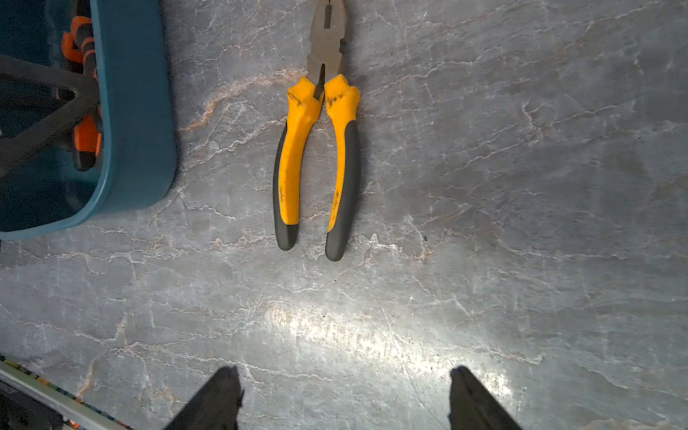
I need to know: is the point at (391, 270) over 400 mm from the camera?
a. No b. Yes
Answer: a. No
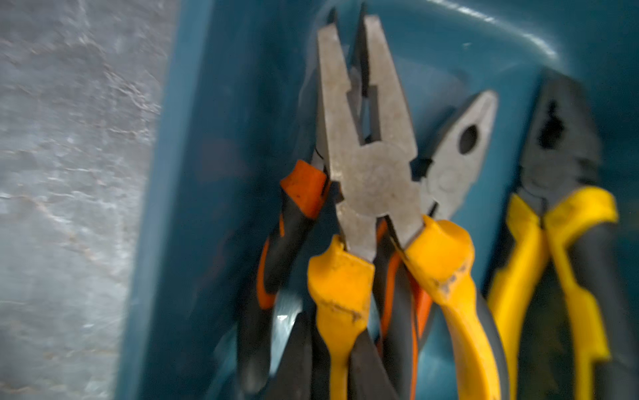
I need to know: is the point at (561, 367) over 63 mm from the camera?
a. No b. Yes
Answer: b. Yes
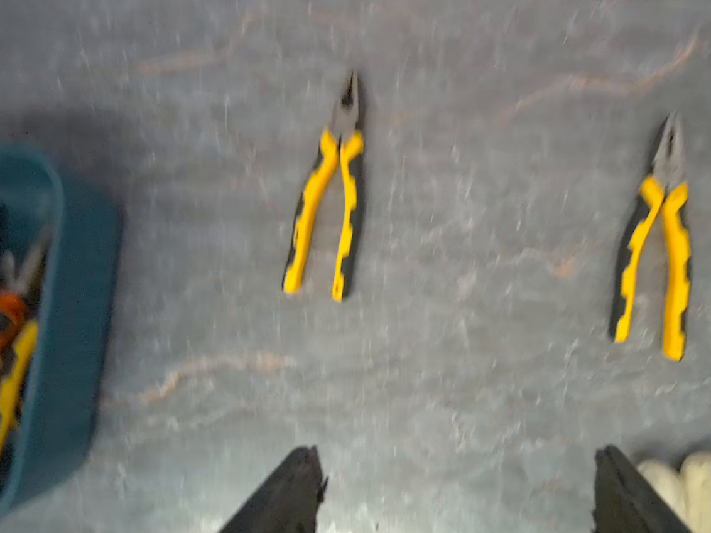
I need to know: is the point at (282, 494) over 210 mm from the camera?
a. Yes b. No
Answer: b. No
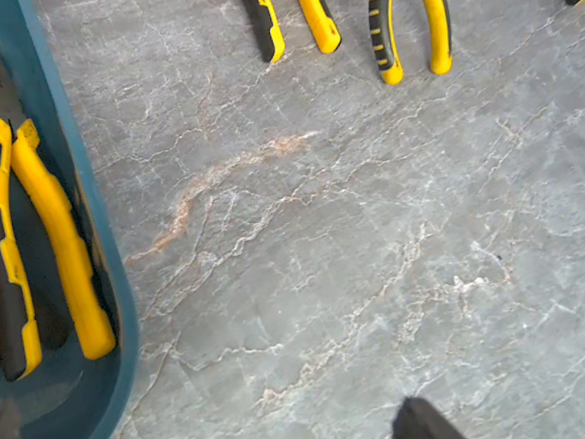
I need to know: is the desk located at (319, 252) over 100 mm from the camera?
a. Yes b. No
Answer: a. Yes
